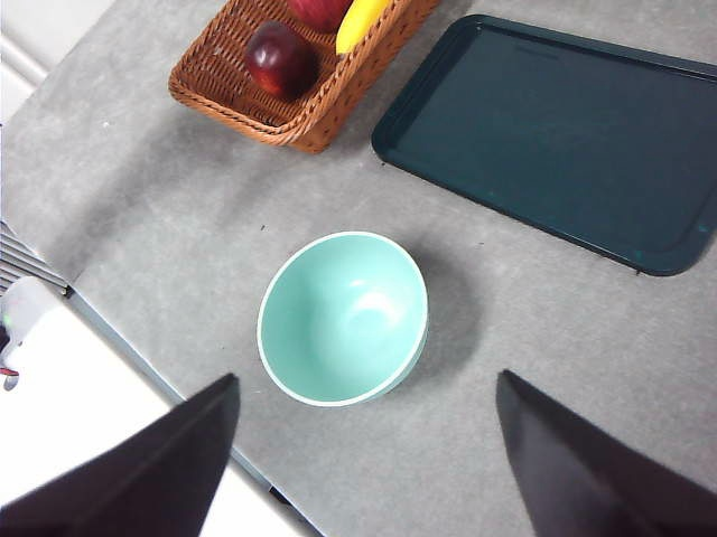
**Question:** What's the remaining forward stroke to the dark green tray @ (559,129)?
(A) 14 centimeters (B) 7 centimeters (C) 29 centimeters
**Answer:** C

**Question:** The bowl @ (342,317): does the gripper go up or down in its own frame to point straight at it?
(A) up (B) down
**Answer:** B

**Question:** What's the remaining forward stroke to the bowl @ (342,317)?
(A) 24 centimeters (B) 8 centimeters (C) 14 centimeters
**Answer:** A

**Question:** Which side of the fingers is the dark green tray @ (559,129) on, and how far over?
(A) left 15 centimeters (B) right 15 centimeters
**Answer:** B

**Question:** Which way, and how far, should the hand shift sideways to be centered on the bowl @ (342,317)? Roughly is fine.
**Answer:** Left 2 centimeters.

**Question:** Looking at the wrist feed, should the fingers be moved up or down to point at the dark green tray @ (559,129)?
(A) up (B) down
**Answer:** A

